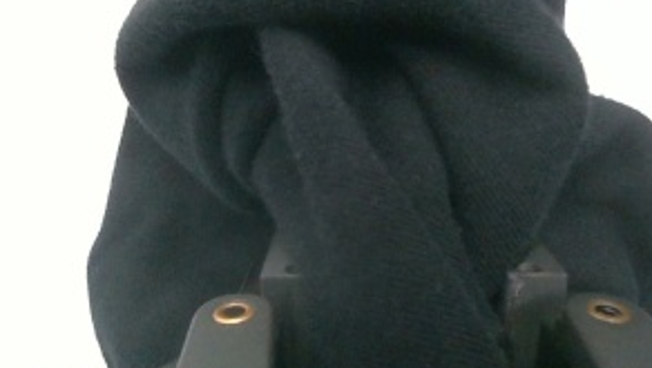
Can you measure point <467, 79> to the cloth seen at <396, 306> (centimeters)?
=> 3.8 cm
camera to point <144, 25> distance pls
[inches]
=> 3.3 in
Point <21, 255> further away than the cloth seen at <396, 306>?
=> yes
